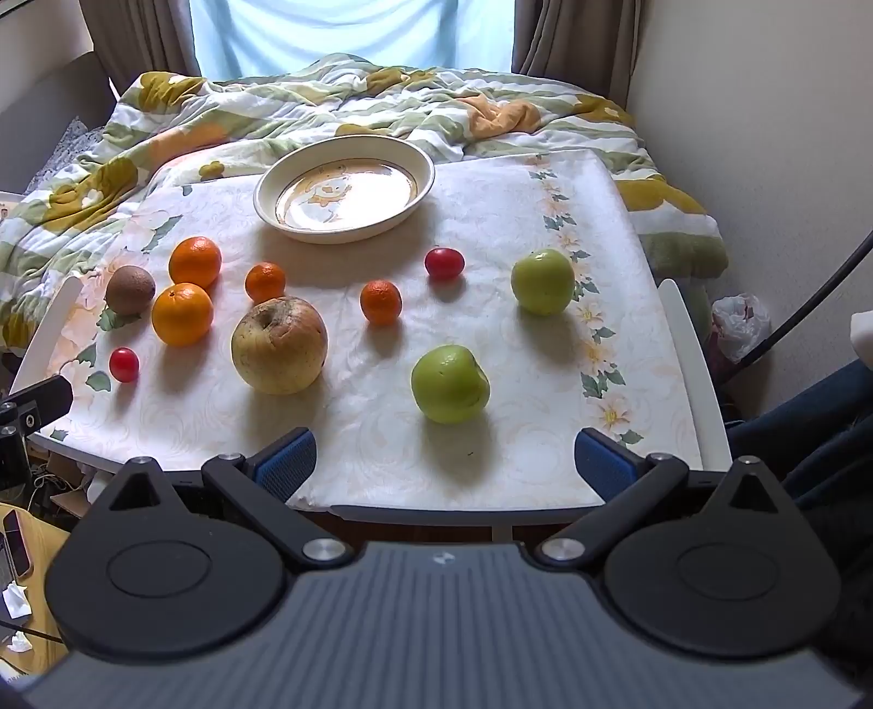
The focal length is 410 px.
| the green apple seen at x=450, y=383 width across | 4.7 cm |
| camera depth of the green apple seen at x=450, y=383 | 24.7 cm |
